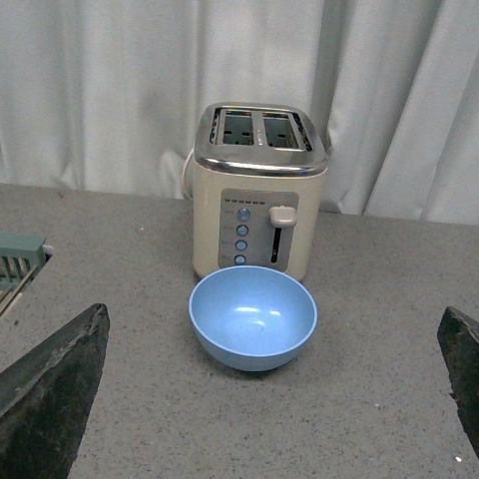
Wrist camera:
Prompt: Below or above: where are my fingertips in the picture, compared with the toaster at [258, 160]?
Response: below

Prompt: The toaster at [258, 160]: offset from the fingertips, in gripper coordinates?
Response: 1.7 centimeters to the right; 6.6 centimeters down; 33.1 centimeters forward

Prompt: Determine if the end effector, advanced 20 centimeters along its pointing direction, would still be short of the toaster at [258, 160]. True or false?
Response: true

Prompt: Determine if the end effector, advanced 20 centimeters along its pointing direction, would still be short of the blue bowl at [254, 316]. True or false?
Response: true

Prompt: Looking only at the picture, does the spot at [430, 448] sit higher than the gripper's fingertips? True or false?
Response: false

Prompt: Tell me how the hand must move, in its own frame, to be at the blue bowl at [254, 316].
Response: 1.6 centimeters to the right; 24.6 centimeters down; 29.2 centimeters forward

